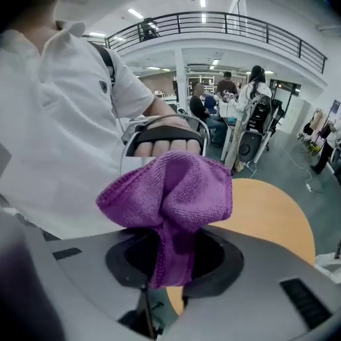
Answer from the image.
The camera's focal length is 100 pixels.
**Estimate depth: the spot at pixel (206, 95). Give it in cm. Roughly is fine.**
About 256 cm from the camera.

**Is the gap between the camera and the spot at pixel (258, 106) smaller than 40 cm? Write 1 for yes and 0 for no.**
0

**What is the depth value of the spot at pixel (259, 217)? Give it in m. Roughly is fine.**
Roughly 0.43 m.

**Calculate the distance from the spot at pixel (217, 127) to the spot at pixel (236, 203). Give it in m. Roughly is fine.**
I'd say 1.68 m.

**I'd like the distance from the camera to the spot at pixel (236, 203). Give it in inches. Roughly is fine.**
Maybe 21 in.

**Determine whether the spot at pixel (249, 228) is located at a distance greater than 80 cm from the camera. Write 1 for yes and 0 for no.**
0

